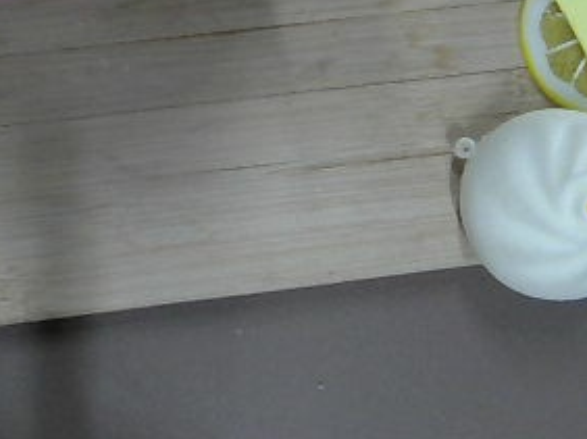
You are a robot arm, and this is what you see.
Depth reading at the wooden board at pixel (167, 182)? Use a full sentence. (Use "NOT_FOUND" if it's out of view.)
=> The wooden board at pixel (167, 182) has a depth from the camera of 31.4 centimetres.
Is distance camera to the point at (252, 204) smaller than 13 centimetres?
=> no
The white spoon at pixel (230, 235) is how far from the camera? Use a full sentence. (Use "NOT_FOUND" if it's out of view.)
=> NOT_FOUND
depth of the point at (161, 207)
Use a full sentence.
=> Looking through the camera, the point at (161, 207) is about 31.5 centimetres away.
